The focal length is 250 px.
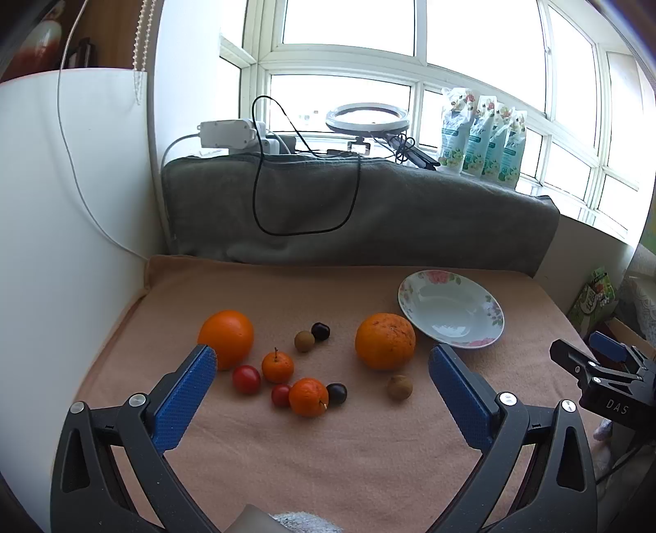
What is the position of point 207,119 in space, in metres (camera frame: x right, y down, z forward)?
(-0.314, -0.415, 0.536)

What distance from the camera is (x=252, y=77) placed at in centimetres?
80.3

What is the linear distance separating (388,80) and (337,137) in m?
0.377

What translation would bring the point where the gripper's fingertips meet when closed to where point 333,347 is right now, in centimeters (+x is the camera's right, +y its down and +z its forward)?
(1.3, 6.1, 18.4)

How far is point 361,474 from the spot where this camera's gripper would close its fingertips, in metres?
0.161

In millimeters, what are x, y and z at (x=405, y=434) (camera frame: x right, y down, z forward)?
(84, 166, 210)

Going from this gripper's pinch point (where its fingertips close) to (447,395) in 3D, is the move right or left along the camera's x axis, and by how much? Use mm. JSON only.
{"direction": "right", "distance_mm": 50}

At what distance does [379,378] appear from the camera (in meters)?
0.274

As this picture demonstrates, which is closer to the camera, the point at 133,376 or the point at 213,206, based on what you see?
the point at 133,376

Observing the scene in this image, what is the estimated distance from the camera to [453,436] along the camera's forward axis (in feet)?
0.658

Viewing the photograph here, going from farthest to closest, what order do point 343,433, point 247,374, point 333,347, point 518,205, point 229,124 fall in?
point 518,205
point 229,124
point 333,347
point 247,374
point 343,433

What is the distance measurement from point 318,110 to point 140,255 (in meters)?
0.988

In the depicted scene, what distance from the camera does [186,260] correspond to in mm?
404

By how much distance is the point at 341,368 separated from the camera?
0.288 meters

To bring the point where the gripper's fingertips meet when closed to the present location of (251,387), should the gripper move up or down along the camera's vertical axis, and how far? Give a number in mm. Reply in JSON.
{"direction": "down", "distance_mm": 88}

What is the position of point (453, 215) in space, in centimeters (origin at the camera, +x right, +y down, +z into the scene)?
(22.8, -10.0, 39.3)

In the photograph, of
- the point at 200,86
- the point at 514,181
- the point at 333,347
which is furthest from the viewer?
the point at 514,181

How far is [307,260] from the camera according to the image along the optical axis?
42.6 centimetres

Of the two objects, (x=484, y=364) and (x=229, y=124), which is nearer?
(x=484, y=364)

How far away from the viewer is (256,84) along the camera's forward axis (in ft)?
2.738

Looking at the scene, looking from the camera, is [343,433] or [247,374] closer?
[343,433]

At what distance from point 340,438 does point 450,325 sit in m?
0.238

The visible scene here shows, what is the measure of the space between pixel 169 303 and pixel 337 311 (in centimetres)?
27.0

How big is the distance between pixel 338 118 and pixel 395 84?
1.896 feet

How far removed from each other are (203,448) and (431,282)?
41.1 centimetres

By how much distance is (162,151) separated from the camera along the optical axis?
35.5cm

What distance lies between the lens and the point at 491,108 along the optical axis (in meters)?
0.420
